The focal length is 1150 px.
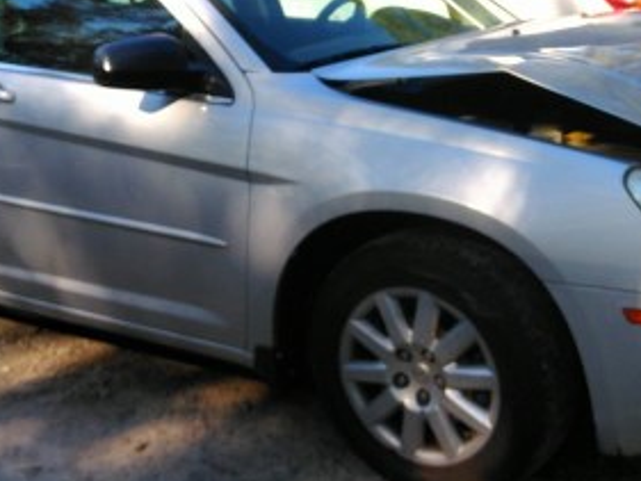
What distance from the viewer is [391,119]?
2983mm

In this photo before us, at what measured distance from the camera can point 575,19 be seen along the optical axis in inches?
154

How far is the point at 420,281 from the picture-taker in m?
2.88

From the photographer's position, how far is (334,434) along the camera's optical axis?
137 inches

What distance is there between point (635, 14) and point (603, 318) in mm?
1635

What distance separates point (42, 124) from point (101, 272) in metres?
0.49

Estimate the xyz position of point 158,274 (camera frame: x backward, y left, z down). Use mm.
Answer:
(-3394, 478, 101)

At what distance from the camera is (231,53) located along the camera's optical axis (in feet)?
10.7

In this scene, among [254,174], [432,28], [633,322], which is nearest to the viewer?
[633,322]

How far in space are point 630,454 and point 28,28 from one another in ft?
7.44

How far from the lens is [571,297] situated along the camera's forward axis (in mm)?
2708

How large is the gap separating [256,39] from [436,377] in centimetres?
111

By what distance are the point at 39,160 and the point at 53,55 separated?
34cm

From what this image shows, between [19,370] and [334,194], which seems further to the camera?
[19,370]

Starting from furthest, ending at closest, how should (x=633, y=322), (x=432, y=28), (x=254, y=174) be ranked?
(x=432, y=28)
(x=254, y=174)
(x=633, y=322)

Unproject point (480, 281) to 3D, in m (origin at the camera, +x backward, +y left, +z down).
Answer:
(-2.79, -0.39, 0.10)

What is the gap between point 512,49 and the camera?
3362mm

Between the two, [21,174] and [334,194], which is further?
[21,174]

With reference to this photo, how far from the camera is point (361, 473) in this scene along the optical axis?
3.25 meters

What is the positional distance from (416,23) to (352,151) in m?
0.94

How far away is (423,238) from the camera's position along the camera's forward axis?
9.52ft

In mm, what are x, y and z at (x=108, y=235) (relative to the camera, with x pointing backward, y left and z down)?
(-3470, 640, -14)
